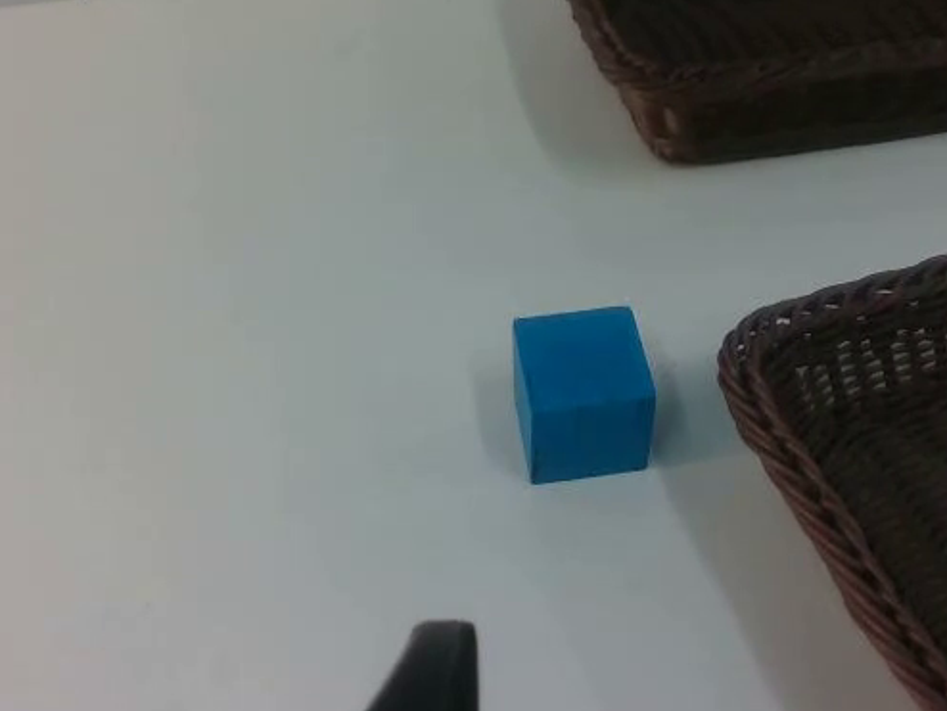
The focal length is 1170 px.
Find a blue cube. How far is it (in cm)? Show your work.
Position in the image: (581, 395)
Opposite edges: (574, 311), (595, 476)
Apparent size = √((595 − 574)² + (476 − 311)²) = 166 px
Actual size ≈ 6.8 cm
Distance = focal length × actual size / apparent size = 1170 × 6.8 / 166 = 47.9 cm
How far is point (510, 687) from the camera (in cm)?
42.3
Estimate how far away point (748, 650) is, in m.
0.43
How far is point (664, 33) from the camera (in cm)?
65.6
